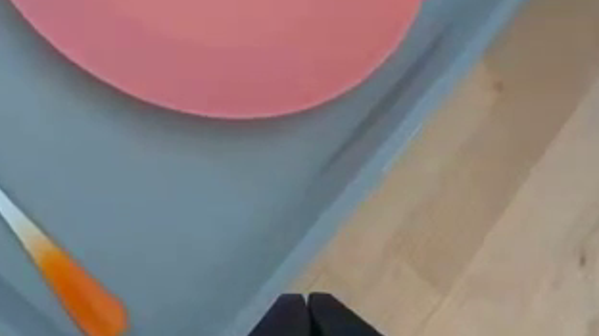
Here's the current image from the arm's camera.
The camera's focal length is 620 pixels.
In camera coordinates, the fork seen at column 0, row 206 has a depth of 0.264m.
In camera coordinates, the spot at pixel column 448, row 273 has a depth of 0.360m.
In camera coordinates, the spot at pixel column 16, row 242 has a depth of 0.266m.
In camera coordinates, the spot at pixel column 177, row 288 has a depth of 0.293m.
In camera coordinates, the spot at pixel column 390, row 333 has a depth of 0.339m.
In camera coordinates, the spot at pixel column 187, row 164 has a depth of 0.306m.
Given the spot at pixel column 108, row 62 and the spot at pixel column 596, row 244, the farther one from the lens is the spot at pixel column 596, row 244.
Taking depth into account, the spot at pixel column 16, row 242 and the fork seen at column 0, row 206 are 0.018m apart.
